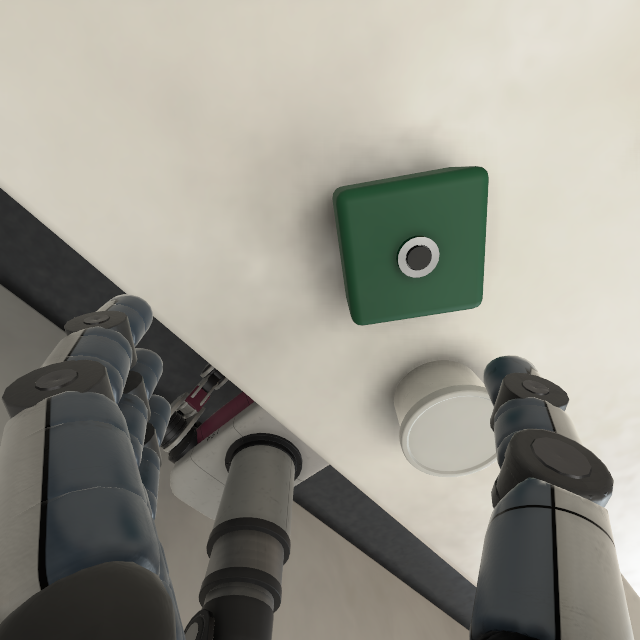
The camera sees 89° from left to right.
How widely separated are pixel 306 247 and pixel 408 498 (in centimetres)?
34.8

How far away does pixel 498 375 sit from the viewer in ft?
0.41

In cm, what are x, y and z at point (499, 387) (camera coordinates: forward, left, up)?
(11.9, -6.7, -2.5)

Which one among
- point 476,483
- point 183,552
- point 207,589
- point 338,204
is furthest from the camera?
point 183,552

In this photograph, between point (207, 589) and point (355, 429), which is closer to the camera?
point (355, 429)

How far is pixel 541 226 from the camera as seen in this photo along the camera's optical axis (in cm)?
27.4

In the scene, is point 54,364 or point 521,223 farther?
point 521,223

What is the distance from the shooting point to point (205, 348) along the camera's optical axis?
0.32 meters

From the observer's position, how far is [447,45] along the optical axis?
22.2 cm

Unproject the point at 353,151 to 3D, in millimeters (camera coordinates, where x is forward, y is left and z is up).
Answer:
(248, -26, 130)

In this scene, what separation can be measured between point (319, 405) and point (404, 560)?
2.18 m

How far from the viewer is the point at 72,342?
8.4cm

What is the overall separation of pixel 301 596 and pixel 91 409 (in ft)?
5.49

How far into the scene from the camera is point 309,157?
249 mm

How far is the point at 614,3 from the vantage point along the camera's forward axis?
0.21m

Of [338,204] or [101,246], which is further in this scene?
[101,246]

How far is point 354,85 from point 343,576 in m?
1.96

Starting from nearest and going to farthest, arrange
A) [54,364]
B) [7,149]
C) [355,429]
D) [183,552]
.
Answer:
1. [54,364]
2. [7,149]
3. [355,429]
4. [183,552]

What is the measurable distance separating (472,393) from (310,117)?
25.5cm

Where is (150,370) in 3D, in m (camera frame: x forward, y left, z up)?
(0.121, 0.064, -0.019)

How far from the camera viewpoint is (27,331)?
1.10 meters

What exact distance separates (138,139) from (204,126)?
2.03 inches

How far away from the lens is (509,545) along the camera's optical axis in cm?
6.3
